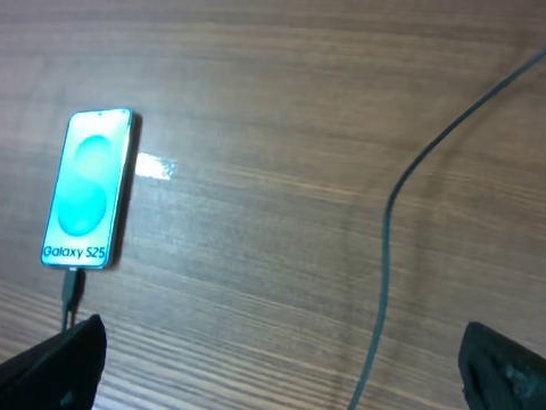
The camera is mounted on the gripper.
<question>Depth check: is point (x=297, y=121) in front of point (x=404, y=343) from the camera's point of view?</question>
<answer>no</answer>
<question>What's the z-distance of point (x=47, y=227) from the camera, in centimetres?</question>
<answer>32.8</answer>
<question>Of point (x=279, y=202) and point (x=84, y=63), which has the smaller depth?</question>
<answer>point (x=279, y=202)</answer>
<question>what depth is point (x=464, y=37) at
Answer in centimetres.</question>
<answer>28.9</answer>
